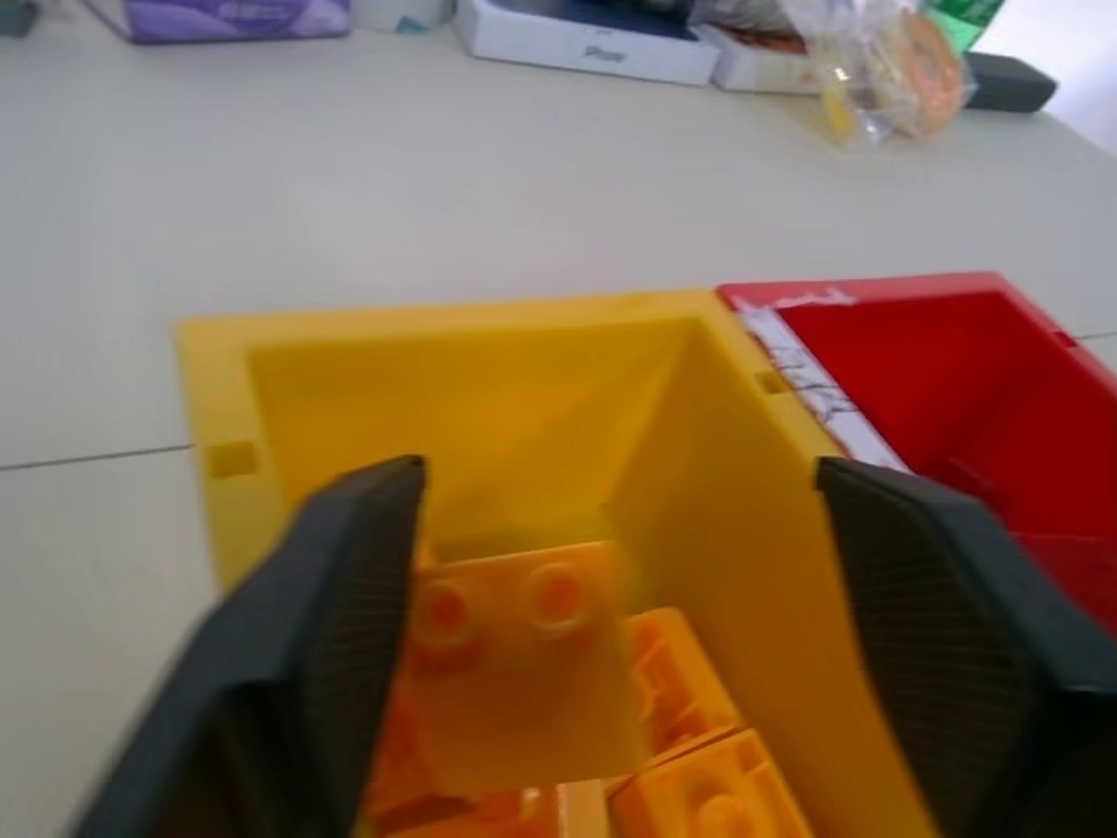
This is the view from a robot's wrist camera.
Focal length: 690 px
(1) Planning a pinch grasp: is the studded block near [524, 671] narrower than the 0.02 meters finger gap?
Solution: no
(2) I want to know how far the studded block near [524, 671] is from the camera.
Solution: 10.6 centimeters
